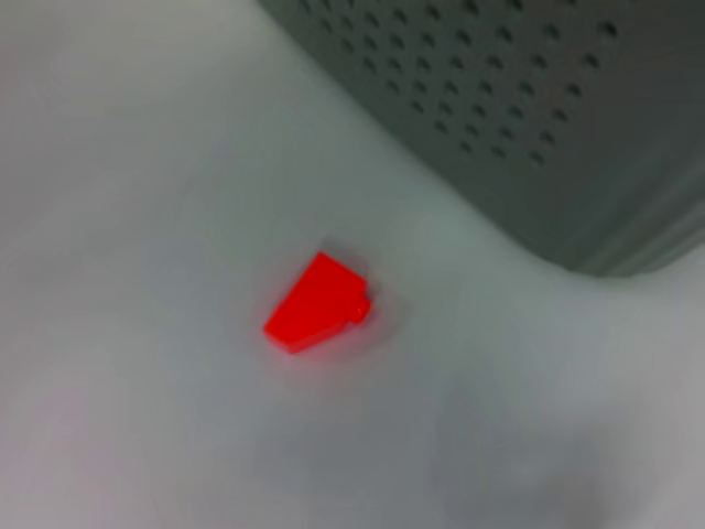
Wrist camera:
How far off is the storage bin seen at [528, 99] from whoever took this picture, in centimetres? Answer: 15.5
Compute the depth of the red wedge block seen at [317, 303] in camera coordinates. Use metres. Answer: 0.216
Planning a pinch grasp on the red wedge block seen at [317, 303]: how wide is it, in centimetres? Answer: 3.4
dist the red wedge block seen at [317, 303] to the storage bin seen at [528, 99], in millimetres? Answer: 95
